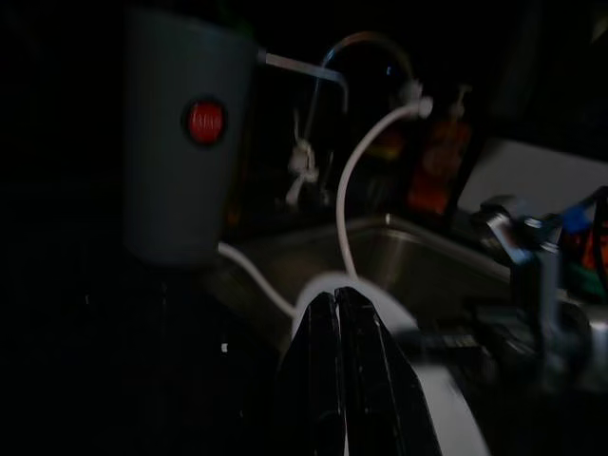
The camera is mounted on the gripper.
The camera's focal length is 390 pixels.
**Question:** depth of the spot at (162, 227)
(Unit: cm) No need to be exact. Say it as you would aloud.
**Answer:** Thirty-eight centimetres.

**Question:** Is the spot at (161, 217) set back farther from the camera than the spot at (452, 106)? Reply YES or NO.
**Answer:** NO.

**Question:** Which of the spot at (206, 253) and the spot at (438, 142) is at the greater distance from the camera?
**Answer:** The spot at (438, 142).

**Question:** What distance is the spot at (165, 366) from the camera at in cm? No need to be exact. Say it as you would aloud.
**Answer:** Twenty-nine centimetres.

